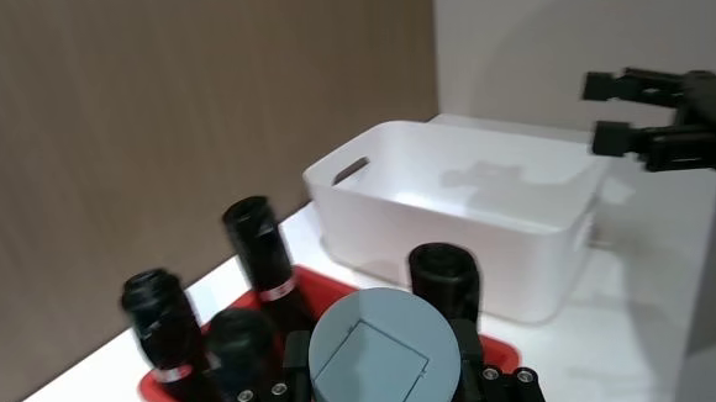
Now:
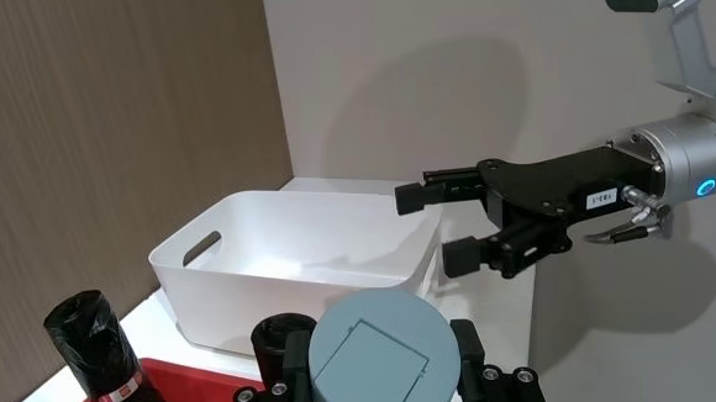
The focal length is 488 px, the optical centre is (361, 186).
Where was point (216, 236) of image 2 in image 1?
[365, 161]
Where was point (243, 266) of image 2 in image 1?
[388, 193]
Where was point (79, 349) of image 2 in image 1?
[249, 246]
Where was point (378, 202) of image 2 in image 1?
[532, 145]
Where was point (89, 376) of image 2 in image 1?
[255, 271]
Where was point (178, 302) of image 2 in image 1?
[327, 219]
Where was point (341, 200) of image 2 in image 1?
[494, 138]
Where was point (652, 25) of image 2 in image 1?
out of view
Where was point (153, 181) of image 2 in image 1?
[311, 103]
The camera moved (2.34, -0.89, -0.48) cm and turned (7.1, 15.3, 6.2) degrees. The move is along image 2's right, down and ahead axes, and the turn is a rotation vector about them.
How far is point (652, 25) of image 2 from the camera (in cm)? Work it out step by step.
Match in image 1: out of view, so can't triangulate
Depth by eye ≈ 27.8 cm
